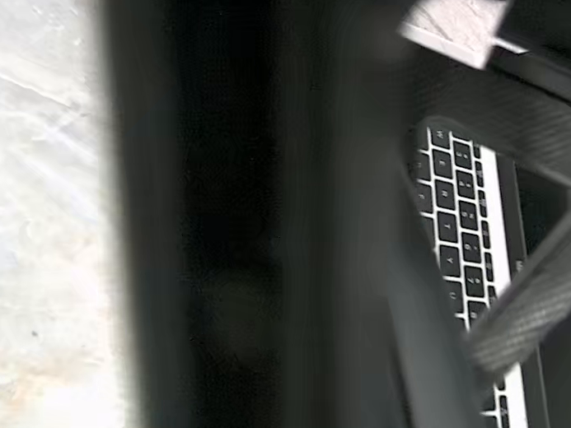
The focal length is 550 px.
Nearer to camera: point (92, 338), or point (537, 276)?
Point (537, 276) sits closer.
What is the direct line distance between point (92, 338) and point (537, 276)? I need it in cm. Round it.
18 cm
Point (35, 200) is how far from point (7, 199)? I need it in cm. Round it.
About 1 cm apart.
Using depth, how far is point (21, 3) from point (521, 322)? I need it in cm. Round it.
Somewhere around 24 cm.
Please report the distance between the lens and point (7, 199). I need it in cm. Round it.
Roughly 23 cm from the viewpoint.
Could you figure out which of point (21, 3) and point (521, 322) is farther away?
Point (21, 3), it's more distant.
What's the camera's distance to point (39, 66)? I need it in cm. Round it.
The depth is 25 cm.
